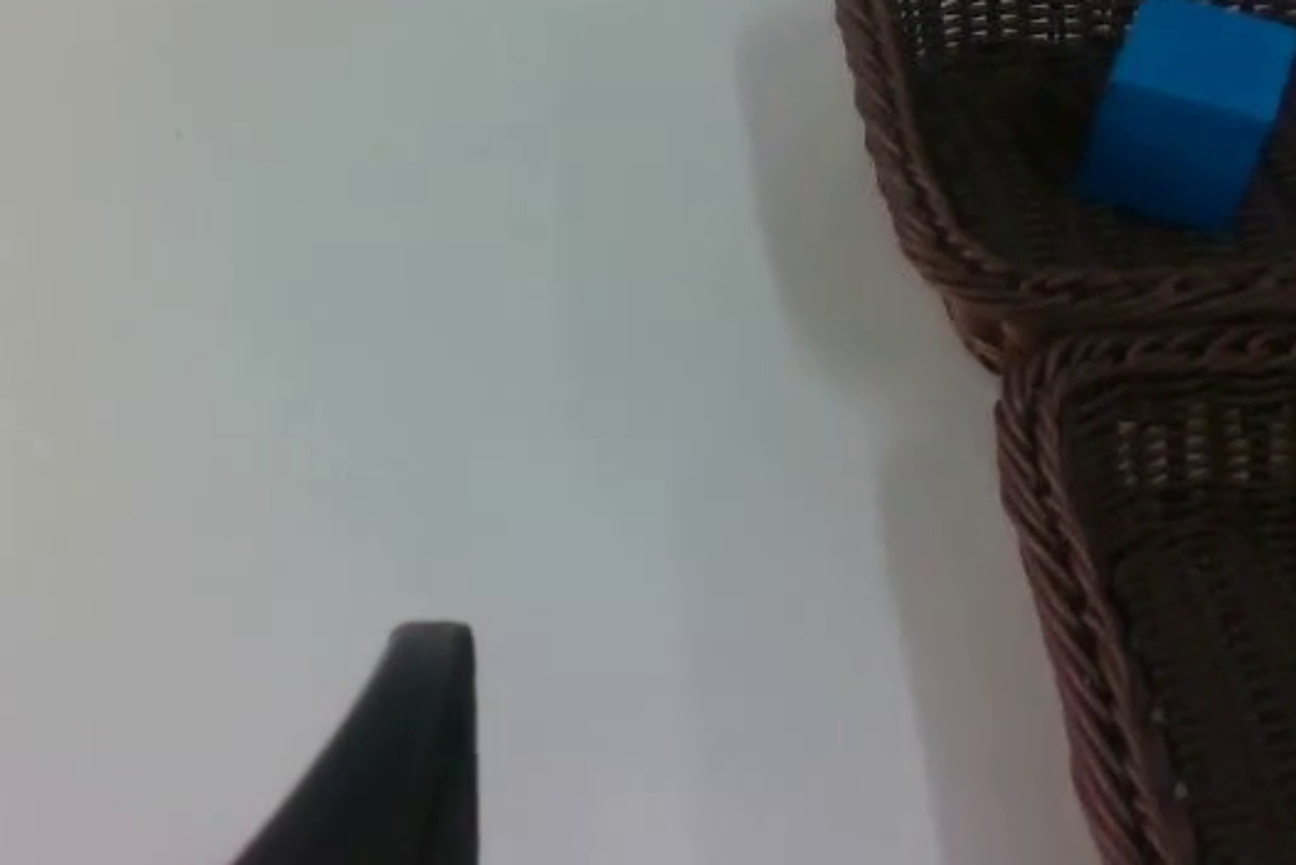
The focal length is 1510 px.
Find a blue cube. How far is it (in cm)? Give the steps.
Position in the image: (1191, 112)
Edge pixels: (1151, 217), (1223, 2)
Size in the image = √((1223 - 1151)² + (217 - 2)²) = 227 px
True size ≈ 7.1 cm
Distance from the camera = focal length · true size / size in the image = 1510 · 7.1 / 227 = 47.2 cm
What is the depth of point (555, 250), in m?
0.525
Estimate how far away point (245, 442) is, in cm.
47.6
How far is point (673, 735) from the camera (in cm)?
40.9
